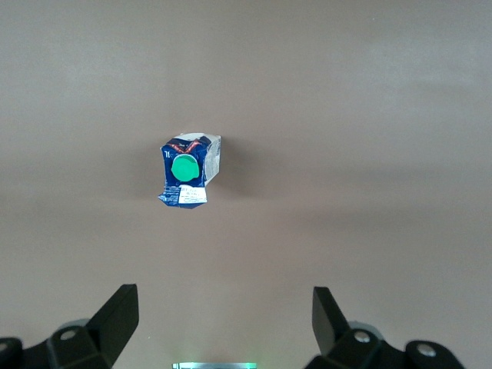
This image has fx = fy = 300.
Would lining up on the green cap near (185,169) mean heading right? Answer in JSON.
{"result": false}
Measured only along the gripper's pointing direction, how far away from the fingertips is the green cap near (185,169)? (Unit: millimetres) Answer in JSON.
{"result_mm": 214}
